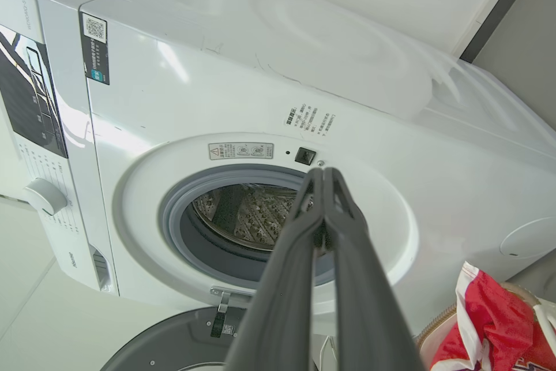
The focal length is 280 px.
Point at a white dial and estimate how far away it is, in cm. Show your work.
Location: (45, 194)
Opposite edges: (30, 182), (59, 211)
Apparent size = sqrt((59 - 30)^2 + (211 - 182)^2) = 41 px
Actual size: about 5.4 cm
Distance = focal length * actual size / apparent size = 280 * 5.4 / 41 = 36.9 cm
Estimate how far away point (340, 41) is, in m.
0.448
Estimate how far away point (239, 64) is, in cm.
27.1
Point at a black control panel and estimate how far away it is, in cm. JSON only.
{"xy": [16, 88], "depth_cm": 29.5}
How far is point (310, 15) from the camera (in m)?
0.510
